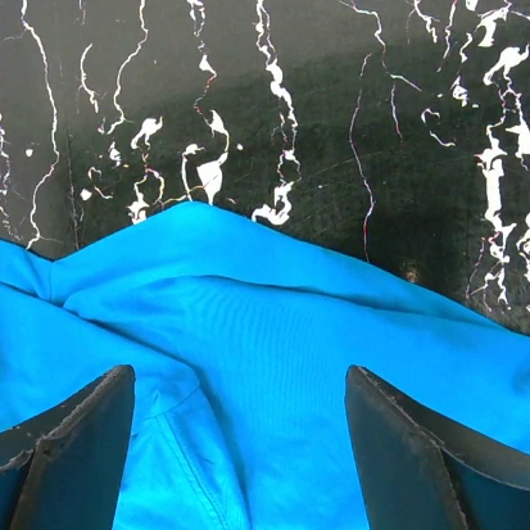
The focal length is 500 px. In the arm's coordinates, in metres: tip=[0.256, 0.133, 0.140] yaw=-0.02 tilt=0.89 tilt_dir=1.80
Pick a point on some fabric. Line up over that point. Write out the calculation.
Fabric: at (240, 321)
Spot straight below the gripper: (305, 347)
Gap right in the picture ≈ -0.036 m
Gap up in the picture ≈ 0.013 m
Picture right, in the arm's axes = (cos(yaw), sin(yaw)) = (cos(-0.02), sin(-0.02)) = (1.000, -0.020)
Picture up, in the arm's axes = (-sin(yaw), cos(yaw)) = (0.020, 1.000)
Move = gap right × picture right + gap up × picture up = -0.036 × (1.000, -0.020) + 0.013 × (0.020, 1.000) = (-0.036, 0.014) m
Target = tip + move = (0.256, 0.133) + (-0.036, 0.014) = (0.220, 0.147) m
Length of the move = √((-0.036)² + 0.014²) = 0.039 m
Lined up before the move (within 0.02 m)? 0.039 ≥ 0.02, so no
